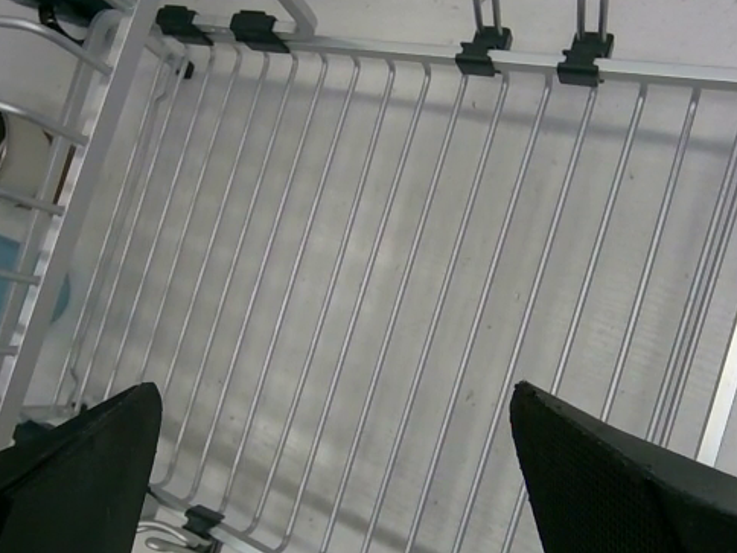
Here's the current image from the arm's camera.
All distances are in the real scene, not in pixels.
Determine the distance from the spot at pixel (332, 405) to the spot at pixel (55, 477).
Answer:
About 31.1 cm.
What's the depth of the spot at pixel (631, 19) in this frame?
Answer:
About 36.8 cm.
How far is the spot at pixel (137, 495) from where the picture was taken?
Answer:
About 12.6 cm.
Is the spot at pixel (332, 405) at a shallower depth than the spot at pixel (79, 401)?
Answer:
Yes.
